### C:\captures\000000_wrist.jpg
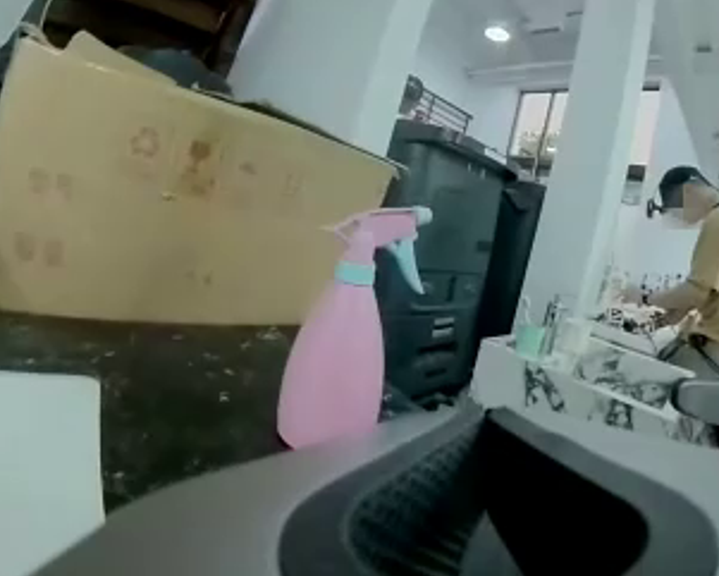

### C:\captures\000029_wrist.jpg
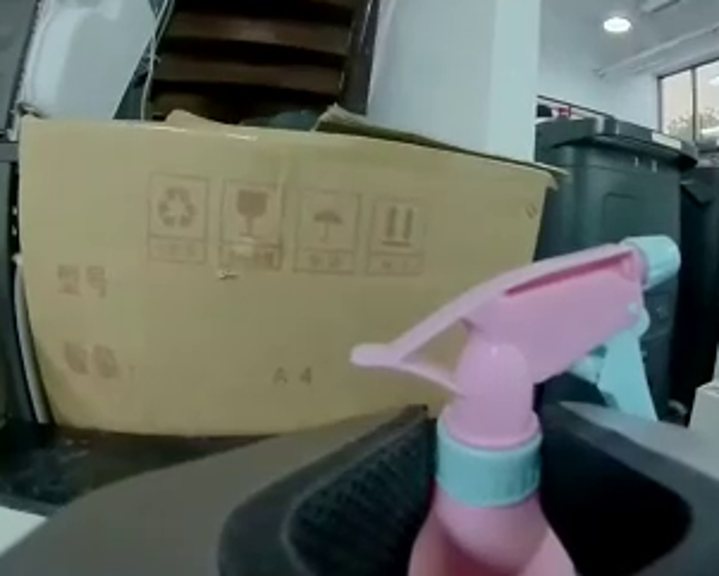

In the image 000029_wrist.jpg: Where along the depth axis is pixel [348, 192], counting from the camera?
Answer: 29.9 cm
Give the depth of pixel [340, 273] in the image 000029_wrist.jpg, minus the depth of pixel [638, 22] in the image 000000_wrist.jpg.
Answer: -56.8 cm
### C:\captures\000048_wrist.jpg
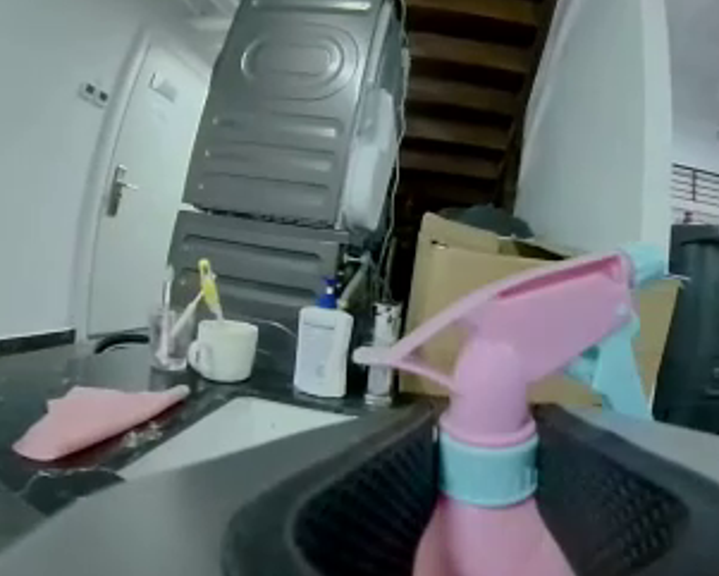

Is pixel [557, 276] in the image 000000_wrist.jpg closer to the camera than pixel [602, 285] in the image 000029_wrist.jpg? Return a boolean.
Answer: false
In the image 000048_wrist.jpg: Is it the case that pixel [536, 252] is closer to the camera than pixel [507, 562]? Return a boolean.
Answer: false
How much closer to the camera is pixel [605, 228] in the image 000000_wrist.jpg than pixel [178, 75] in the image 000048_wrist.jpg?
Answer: 146.5 cm
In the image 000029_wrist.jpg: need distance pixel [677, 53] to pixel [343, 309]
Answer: 671.4 cm
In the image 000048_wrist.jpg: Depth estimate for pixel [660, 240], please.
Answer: 72.0 cm
